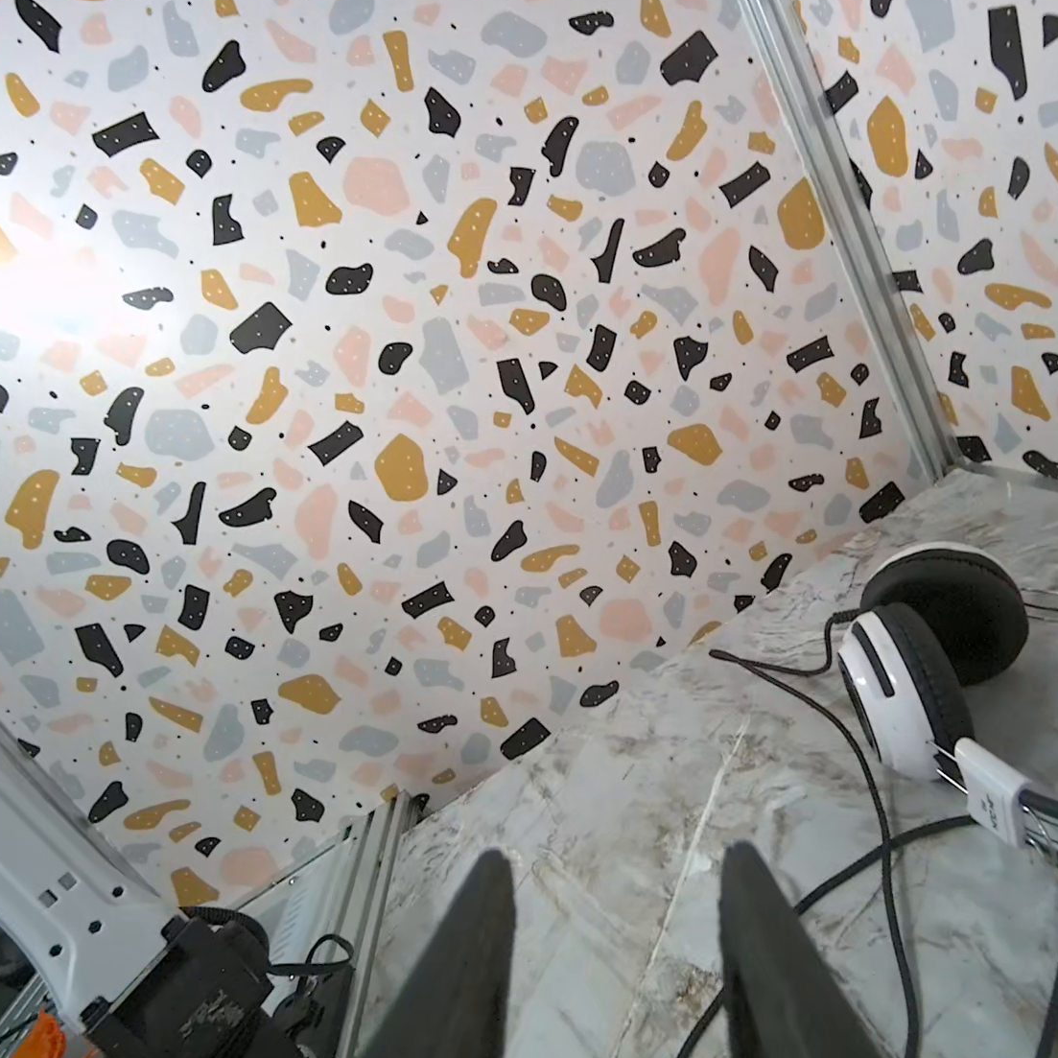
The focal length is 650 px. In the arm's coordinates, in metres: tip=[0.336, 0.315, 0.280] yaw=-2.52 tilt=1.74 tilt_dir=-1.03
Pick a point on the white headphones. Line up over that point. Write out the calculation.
White headphones: at (1056, 717)
Where the gripper would land: below the image
Offset right in the image ≈ 0.179 m
Offset up in the image ≈ 0.268 m
Image right, in the arm's axes = (cos(yaw), sin(yaw)) = (cos(-2.52), sin(-2.52)) = (-0.813, -0.582)
Image up, in the arm's axes = (-sin(yaw), cos(yaw)) = (0.582, -0.813)
Move = offset right × image right + offset up × image up = 0.179 × (-0.813, -0.582) + 0.268 × (0.582, -0.813) = (0.010, -0.322) m
New position = tip + move = (0.336, 0.315) + (0.010, -0.322) = (0.346, -0.007) m
Length of the move = √(0.010² + (-0.322)²) = 0.322 m
Already lined up (within 0.02 m)? 0.322 ≥ 0.02, so no
